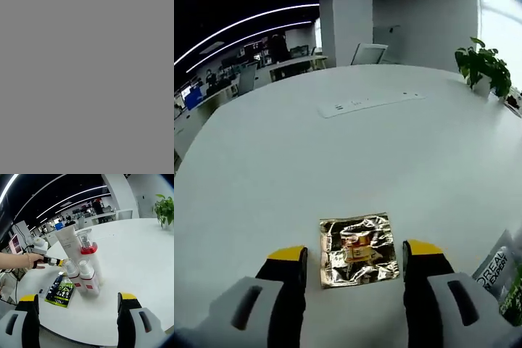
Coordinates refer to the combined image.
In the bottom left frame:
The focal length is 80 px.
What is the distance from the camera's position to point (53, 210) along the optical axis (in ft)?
14.008

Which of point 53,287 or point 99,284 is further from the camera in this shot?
point 53,287

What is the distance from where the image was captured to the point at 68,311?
0.612ft

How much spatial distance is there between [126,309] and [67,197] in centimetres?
533.3

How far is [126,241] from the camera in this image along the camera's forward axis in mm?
401

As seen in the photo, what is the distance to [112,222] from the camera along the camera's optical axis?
36.00 inches

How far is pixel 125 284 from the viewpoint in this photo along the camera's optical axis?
20.7 cm

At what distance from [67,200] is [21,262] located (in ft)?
18.161

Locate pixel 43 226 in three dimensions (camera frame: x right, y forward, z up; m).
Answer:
(-3.026, 4.459, 2.490)

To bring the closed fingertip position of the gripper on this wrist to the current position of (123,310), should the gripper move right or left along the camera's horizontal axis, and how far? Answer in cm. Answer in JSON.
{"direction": "right", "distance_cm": 4.6}

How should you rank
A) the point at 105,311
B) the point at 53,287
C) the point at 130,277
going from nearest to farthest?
the point at 105,311 < the point at 130,277 < the point at 53,287

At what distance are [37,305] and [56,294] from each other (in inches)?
7.32

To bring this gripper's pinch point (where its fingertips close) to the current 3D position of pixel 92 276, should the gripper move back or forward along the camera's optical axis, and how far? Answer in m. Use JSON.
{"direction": "forward", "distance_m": 0.037}

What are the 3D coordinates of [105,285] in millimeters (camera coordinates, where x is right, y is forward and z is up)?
(60, 230, -77)

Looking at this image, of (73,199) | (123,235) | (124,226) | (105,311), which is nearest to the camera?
(105,311)

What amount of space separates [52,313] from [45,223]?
594.4 cm

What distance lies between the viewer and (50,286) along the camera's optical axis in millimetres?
302

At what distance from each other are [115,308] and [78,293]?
0.129 m

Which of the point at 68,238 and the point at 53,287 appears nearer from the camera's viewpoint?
the point at 68,238

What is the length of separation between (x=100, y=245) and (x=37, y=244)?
0.354m

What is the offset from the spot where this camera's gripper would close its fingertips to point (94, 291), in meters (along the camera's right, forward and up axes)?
(0.025, 0.066, -0.027)

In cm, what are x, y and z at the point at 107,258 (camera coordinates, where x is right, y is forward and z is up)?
(9.3, 33.8, 1.2)

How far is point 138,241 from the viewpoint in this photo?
362mm

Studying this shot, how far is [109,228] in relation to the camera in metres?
0.715

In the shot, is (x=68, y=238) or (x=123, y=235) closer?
(x=68, y=238)

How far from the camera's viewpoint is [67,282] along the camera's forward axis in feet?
0.929

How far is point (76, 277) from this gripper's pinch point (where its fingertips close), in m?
0.062
